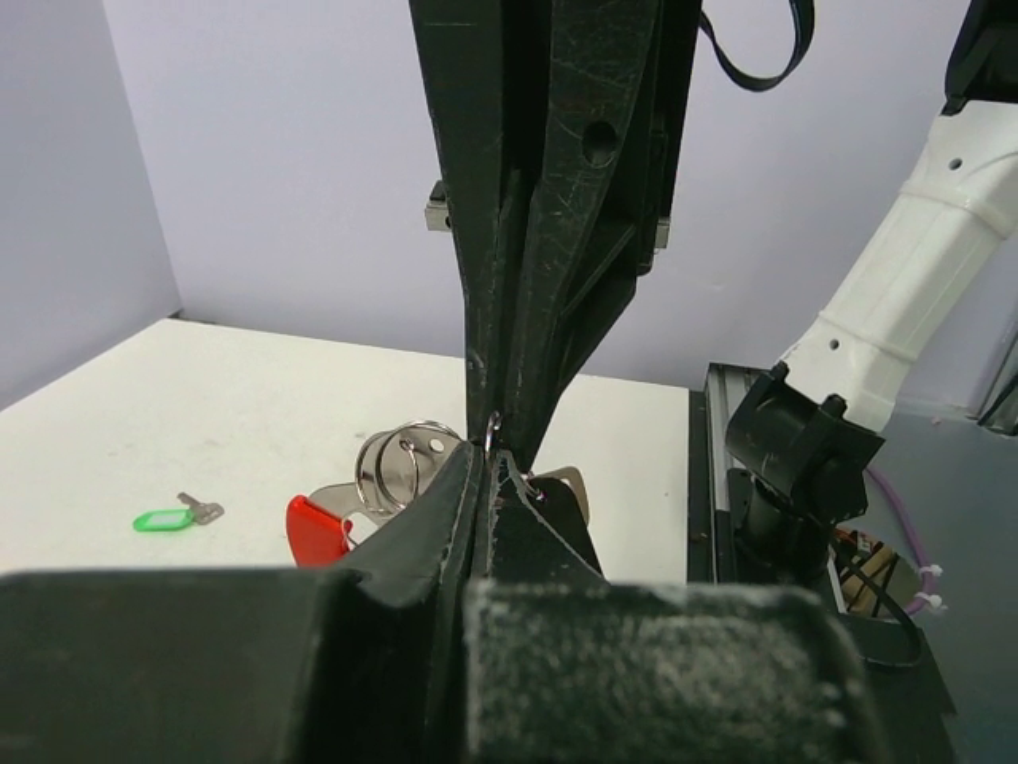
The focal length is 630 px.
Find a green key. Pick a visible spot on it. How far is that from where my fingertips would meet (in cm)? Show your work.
Where the fingertips would meet: at (484, 461), depth: about 14.9 cm
Green key: at (164, 518), depth: about 51.1 cm
Ahead = object depth - fingertip depth = 51.1 - 14.9 = 36.2 cm
Right of the fingertips: about -27.6 cm
Down from the fingertips: about 8.9 cm
Total distance = sqrt(ahead^2 + right^2 + down^2) = sqrt(36.2^2 + (-27.6)^2 + 8.9^2) = 46.4 cm
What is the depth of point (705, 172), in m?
0.64
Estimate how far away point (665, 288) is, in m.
0.71
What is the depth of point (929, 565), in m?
0.48
